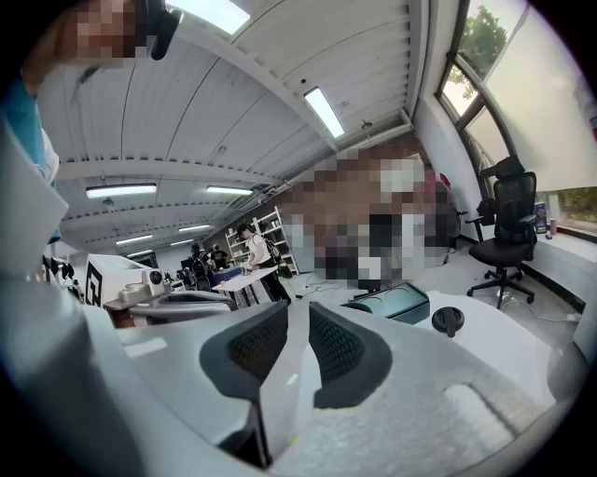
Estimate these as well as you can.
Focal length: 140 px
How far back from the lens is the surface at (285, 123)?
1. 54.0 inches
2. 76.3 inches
2
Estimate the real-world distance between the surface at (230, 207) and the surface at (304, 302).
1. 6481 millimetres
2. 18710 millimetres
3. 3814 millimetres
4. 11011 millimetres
3
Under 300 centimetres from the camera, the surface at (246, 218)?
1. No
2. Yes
1
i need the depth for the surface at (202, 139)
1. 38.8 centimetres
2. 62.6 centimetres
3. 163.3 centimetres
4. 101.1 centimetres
3
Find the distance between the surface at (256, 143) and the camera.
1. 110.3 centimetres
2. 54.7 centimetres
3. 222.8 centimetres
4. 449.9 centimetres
3
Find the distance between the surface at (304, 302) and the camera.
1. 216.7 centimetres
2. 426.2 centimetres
1
